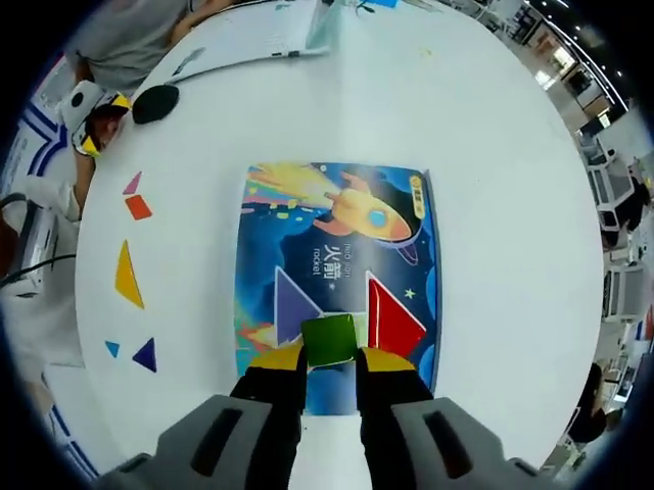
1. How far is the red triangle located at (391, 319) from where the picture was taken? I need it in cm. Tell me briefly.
Looks like 15 centimetres.
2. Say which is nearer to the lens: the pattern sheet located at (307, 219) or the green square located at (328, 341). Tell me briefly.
the green square
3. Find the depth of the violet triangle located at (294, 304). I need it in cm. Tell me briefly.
14 centimetres, roughly.
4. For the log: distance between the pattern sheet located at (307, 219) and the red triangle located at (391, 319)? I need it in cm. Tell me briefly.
Roughly 10 centimetres in a straight line.
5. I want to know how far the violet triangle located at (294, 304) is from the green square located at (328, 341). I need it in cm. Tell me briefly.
~4 centimetres
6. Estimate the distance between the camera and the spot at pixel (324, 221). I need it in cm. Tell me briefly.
16 centimetres from the camera.
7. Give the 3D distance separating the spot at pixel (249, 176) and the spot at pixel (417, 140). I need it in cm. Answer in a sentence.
That's roughly 18 centimetres.
